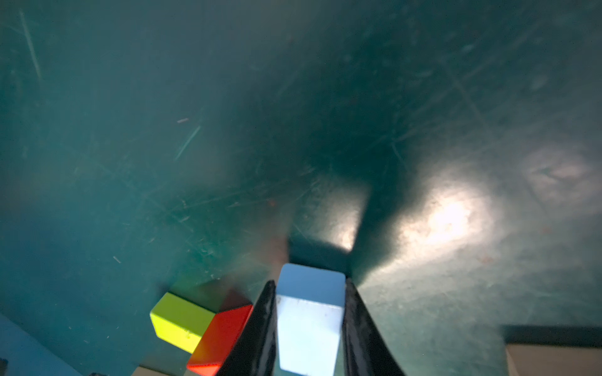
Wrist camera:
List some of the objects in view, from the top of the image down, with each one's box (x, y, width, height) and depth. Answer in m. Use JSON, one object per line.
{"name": "blue object", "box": [276, 264, 70, 43], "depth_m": 0.083}
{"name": "yellow-green block", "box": [150, 293, 64, 60], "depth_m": 0.132}
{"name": "red block", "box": [187, 305, 66, 71], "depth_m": 0.118}

